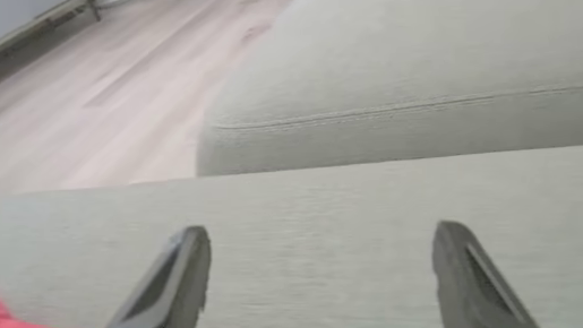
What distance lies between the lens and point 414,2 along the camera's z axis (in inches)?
24.15

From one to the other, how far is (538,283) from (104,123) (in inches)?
63.69

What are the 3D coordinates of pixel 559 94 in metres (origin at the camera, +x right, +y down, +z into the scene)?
(0.214, -0.056, 0.439)

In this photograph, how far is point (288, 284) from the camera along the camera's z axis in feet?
0.837

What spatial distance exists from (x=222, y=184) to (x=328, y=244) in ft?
0.416

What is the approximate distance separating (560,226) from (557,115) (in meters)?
0.232

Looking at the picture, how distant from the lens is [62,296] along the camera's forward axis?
0.300 metres

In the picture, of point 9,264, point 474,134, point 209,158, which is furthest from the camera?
point 209,158

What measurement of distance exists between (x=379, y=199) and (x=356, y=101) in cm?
22.3

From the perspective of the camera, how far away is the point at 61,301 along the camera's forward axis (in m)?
0.296

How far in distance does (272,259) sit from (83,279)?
4.49 inches

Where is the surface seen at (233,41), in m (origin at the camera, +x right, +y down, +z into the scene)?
(-0.206, -0.439, 2.042)

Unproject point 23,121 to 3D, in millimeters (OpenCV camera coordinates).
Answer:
(-910, -142, 1937)

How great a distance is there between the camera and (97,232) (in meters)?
0.367

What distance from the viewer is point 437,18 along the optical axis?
55.9cm

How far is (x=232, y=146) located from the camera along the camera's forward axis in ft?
1.825

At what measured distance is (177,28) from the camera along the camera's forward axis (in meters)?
2.467

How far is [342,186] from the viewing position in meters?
0.329

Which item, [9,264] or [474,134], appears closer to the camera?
[9,264]

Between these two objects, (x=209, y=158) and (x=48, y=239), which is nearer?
(x=48, y=239)

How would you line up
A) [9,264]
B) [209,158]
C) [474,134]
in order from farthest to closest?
[209,158] → [474,134] → [9,264]

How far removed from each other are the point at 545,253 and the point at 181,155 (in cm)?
117.1
